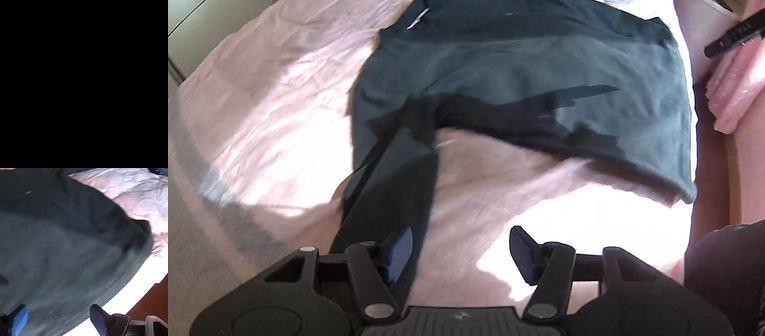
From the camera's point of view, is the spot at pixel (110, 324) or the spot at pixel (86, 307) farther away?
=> spot at pixel (86, 307)
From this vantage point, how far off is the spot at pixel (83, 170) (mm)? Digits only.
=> 475
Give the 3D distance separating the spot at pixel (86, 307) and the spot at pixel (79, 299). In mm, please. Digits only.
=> 17
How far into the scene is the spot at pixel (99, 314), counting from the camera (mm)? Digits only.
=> 100
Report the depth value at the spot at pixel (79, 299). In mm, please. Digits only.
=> 230
